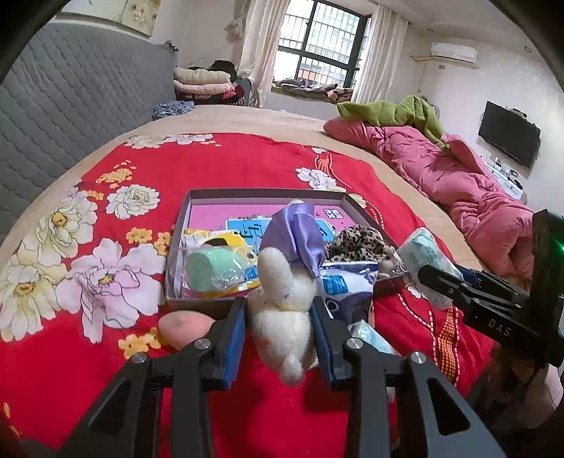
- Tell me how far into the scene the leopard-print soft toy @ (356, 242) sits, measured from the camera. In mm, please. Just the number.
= 252
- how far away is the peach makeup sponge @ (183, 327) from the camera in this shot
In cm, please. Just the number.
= 15
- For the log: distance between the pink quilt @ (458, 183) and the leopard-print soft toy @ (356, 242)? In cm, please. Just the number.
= 72
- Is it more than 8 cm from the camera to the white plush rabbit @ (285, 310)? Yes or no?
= Yes.
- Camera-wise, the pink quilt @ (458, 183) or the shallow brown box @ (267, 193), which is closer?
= shallow brown box
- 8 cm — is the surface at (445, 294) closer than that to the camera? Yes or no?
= No.
